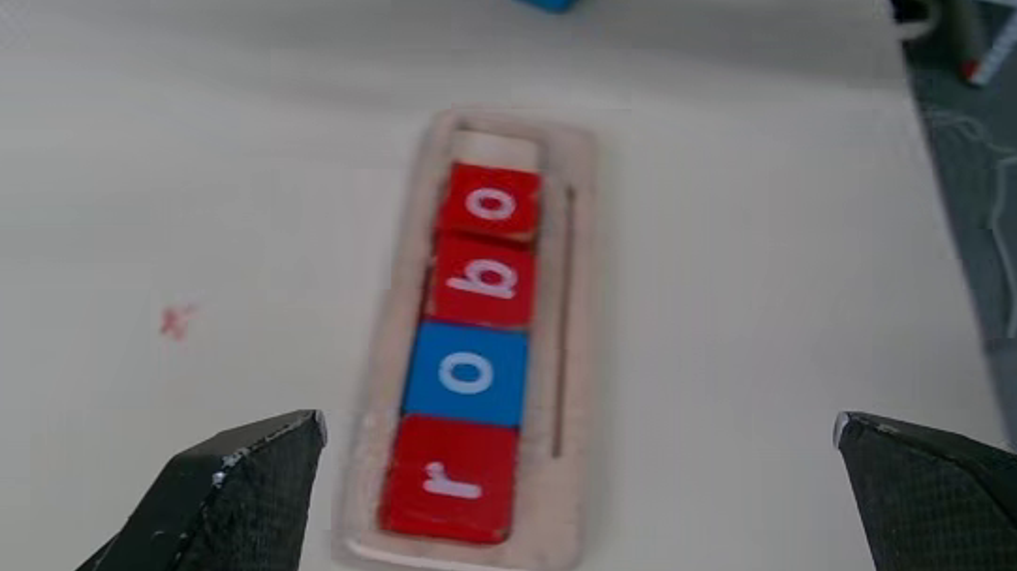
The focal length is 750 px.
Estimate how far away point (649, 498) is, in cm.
19.9
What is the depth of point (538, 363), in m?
0.213
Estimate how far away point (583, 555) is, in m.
0.188
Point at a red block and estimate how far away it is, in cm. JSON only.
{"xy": [450, 478], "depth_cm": 18.7}
